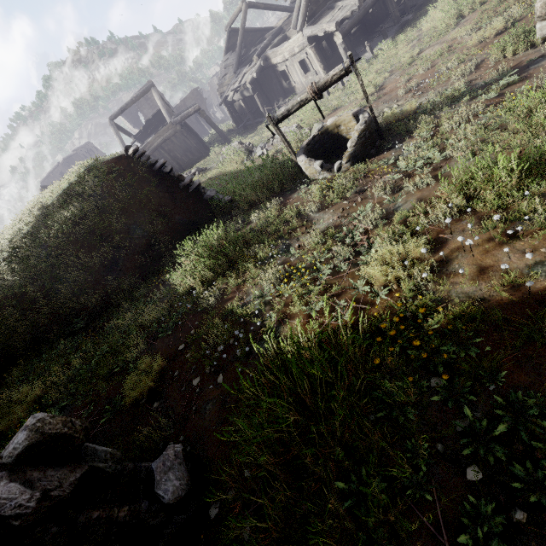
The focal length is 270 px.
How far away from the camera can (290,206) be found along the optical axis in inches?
254

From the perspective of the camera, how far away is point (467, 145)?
461cm

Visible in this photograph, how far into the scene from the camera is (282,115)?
649cm

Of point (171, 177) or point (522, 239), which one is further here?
point (171, 177)

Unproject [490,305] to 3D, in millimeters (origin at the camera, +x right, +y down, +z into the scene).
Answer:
(1859, 281, 2338)

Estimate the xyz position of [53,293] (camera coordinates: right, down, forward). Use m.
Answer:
(-5.25, 0.50, 6.52)

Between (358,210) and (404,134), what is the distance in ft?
9.55

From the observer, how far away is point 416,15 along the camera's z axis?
53.9 ft

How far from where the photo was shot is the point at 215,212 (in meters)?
7.79

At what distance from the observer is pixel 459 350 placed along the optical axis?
2234mm

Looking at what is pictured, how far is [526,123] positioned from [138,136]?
31.4m

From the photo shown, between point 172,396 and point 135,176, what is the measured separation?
19.8ft

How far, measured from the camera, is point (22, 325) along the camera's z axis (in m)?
6.28

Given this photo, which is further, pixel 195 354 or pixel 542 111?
pixel 542 111

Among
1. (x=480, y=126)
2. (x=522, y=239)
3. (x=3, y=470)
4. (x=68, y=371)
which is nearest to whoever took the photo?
(x=3, y=470)

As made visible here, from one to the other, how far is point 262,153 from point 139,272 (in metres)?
8.55

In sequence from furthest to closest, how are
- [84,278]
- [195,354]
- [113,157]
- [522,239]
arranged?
1. [113,157]
2. [84,278]
3. [195,354]
4. [522,239]

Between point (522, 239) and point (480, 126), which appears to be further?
point (480, 126)

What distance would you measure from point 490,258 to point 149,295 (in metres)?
6.06

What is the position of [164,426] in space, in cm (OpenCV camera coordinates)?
(-127, 179, 320)

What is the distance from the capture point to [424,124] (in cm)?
595

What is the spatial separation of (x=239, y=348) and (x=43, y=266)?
5.73 m

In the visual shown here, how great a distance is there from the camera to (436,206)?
12.2 ft
